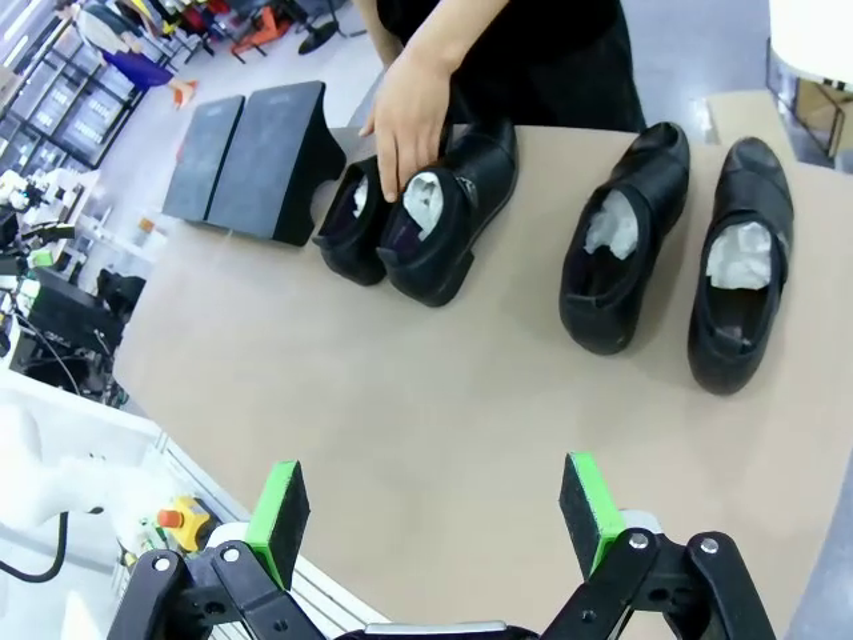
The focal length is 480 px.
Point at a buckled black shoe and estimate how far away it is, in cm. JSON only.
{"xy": [451, 199], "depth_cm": 48.6}
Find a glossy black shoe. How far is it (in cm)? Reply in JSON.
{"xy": [611, 319], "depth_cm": 36.9}
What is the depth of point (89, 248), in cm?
369.9
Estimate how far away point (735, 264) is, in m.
0.342
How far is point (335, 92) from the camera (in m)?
2.614
